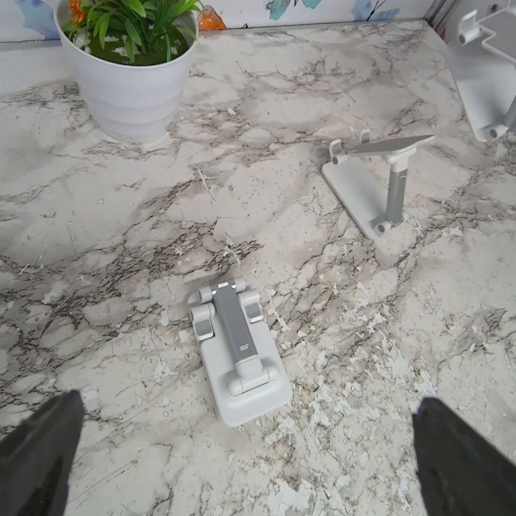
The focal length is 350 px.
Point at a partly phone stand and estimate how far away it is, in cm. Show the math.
Position in the image: (245, 372)
Edge pixels: (203, 361), (274, 341)
Apparent size = sqrt((274 - 203)**2 + (361 - 341)**2) = 74 px
Actual size ~ 6.5 cm
Depth = focal length * actual size / apparent size = 350 * 6.5 / 74 = 30.7 cm
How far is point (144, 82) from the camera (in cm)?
31.7
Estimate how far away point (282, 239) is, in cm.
39.2
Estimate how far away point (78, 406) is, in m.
0.09
